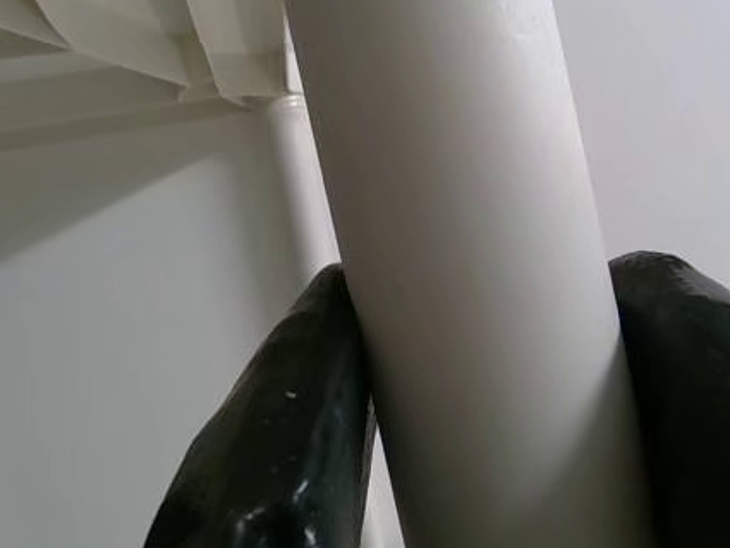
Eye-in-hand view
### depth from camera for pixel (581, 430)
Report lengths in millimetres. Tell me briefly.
The z-distance from the camera to pixel (581, 430) is 70 mm.

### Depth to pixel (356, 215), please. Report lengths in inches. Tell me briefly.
The depth of pixel (356, 215) is 3 in.

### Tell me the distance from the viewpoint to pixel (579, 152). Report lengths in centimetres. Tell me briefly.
The distance from the camera to pixel (579, 152) is 8 cm.

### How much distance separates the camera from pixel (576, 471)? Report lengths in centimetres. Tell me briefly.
Pixel (576, 471) sits 7 cm from the camera.

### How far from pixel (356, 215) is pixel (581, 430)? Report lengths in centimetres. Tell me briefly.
Pixel (356, 215) lies at a distance from pixel (581, 430) of about 3 cm.

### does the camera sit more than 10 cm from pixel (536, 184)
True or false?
false

